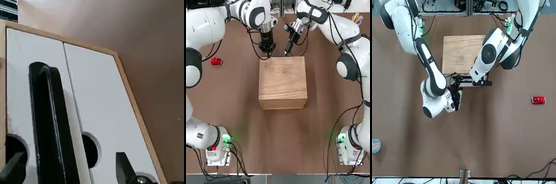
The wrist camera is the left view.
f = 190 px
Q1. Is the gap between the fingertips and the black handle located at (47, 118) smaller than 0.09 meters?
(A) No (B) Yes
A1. B

